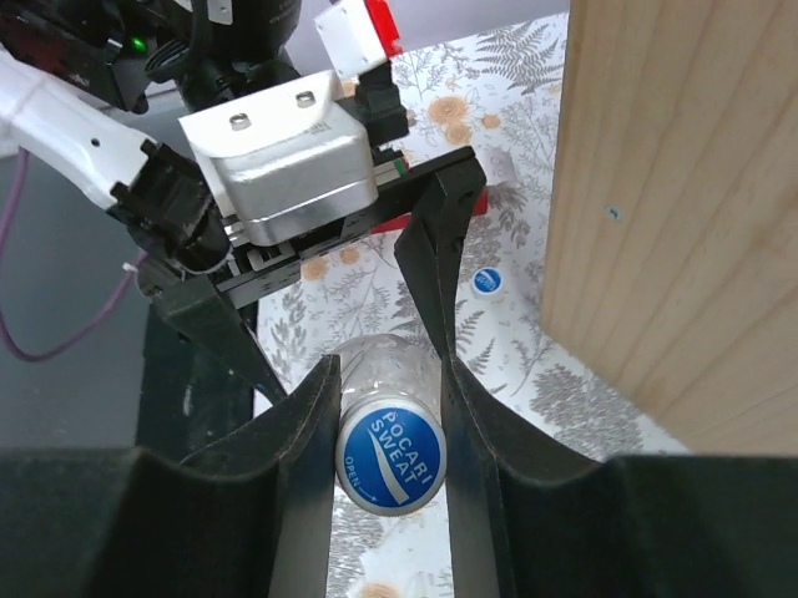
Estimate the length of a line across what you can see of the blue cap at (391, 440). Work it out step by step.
Physical span ≈ 3.0 cm
Edges: (391, 393), (391, 515)
Span in the image = 515 - 393 = 122 px
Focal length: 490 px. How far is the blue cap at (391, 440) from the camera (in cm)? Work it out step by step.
Distance from the camera = focal length · physical span / span in the image = 490 · 3.0 / 122 = 12.0 cm
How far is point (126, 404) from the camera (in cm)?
49.4
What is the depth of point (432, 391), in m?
0.145
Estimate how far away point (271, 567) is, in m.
0.068
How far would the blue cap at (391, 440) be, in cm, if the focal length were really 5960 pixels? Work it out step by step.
Distance from the camera = focal length · physical span / span in the image = 5960 · 3.0 / 122 = 146.6 cm
